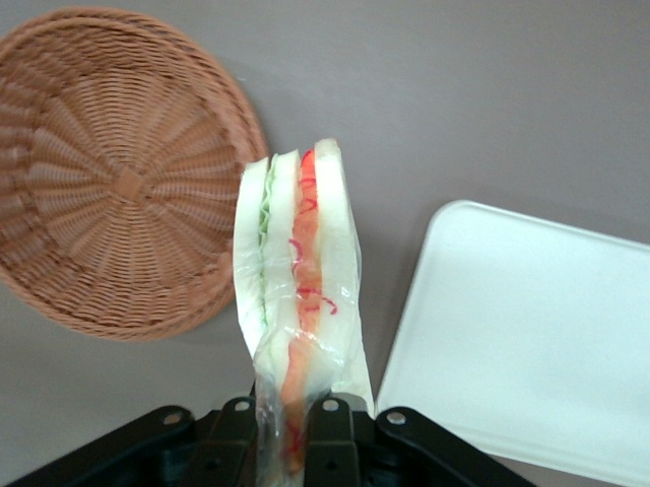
> Camera-to-point at x=483, y=319 range? (Unit: m)
About 0.417 m.
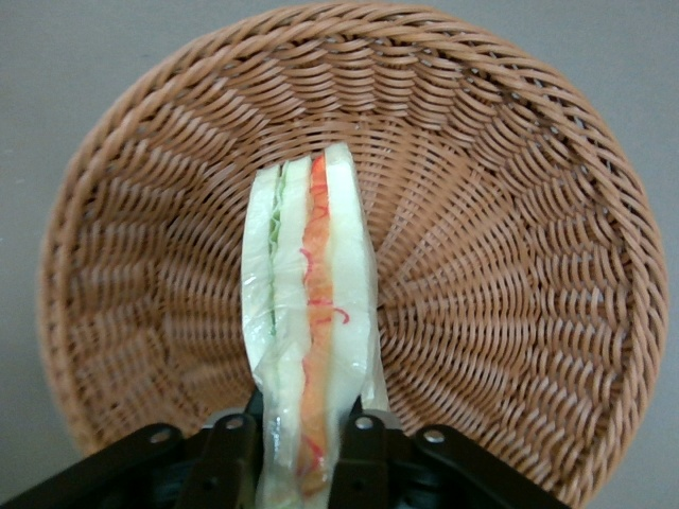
> Camera-to-point at x=504, y=71 range? (Unit: m)
About 0.168 m.
